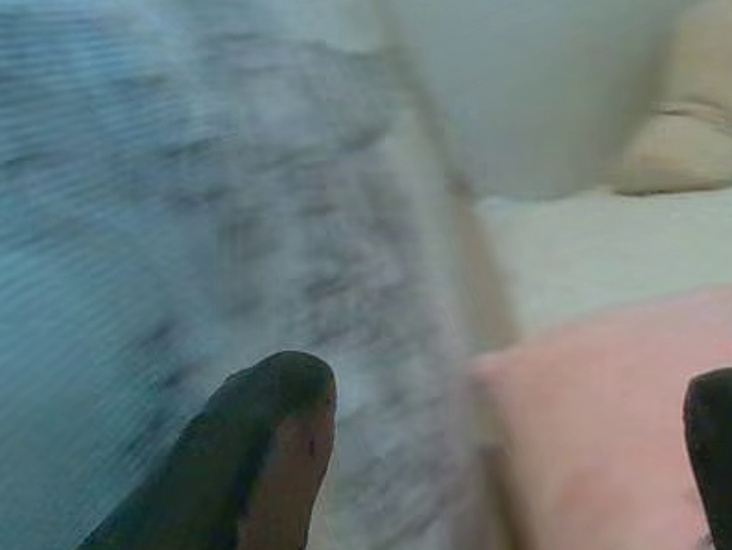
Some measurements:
1. What distance separates the spot at column 126, row 406 from the spot at column 574, row 384?
A. 15.1 centimetres
B. 10.5 centimetres
C. 31.0 centimetres
D. 21.7 centimetres
C. 31.0 centimetres
2. Find out if the spot at column 85, row 386 is farther than 5 centimetres from the camera
A. No
B. Yes
B. Yes
3. Is it more than 6 centimetres from the camera to the spot at column 48, row 309?
A. No
B. Yes
B. Yes
